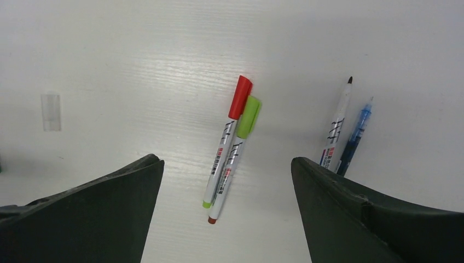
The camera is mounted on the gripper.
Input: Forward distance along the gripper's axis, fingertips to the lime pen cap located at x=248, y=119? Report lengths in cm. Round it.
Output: In the gripper's forward direction, the gap from the tips to the lime pen cap located at x=248, y=119 measures 7 centimeters.
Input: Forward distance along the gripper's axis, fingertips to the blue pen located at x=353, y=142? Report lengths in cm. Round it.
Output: In the gripper's forward direction, the gap from the tips to the blue pen located at x=353, y=142 measures 5 centimeters.
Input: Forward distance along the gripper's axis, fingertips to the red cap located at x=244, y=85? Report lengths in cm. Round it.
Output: In the gripper's forward direction, the gap from the tips to the red cap located at x=244, y=85 measures 9 centimeters.
